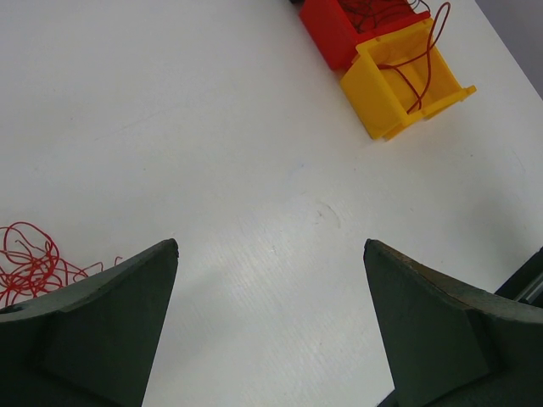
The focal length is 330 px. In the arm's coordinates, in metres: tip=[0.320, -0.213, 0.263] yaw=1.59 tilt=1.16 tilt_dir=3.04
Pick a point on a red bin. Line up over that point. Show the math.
Red bin: pixel (331, 27)
Going straight down, the gripper lands at: (215, 276)
Offset right in the image ≈ 0.131 m
Offset up in the image ≈ 0.326 m
Image right, in the arm's axes = (cos(yaw), sin(yaw)) = (cos(1.59), sin(1.59)) = (-0.019, 1.000)
Image up, in the arm's axes = (-sin(yaw), cos(yaw)) = (-1.000, -0.019)
Move = offset right * image right + offset up * image up = 0.131 * (-0.019, 1.000) + 0.326 * (-1.000, -0.019) = (-0.328, 0.125) m
Target = tip + move = (0.320, -0.213) + (-0.328, 0.125) = (-0.008, -0.088) m
Distance to move = sqrt((-0.328)^2 + 0.125^2) = 0.351 m
Lined up already (within 0.02 m)? 0.351 >= 0.02, so no
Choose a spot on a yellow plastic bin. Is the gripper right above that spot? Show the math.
Yellow plastic bin: pixel (379, 95)
Going straight down, the gripper lands at: (215, 276)
Offset right in the image ≈ 0.192 m
Offset up in the image ≈ 0.230 m
Image right, in the arm's axes = (cos(yaw), sin(yaw)) = (cos(1.59), sin(1.59)) = (-0.019, 1.000)
Image up, in the arm's axes = (-sin(yaw), cos(yaw)) = (-1.000, -0.019)
Move = offset right * image right + offset up * image up = 0.192 * (-0.019, 1.000) + 0.230 * (-1.000, -0.019) = (-0.234, 0.188) m
Target = tip + move = (0.320, -0.213) + (-0.234, 0.188) = (0.086, -0.025) m
Distance to move = sqrt((-0.234)^2 + 0.188^2) = 0.300 m
Lined up (within 0.02 m)? 0.300 >= 0.02, so no
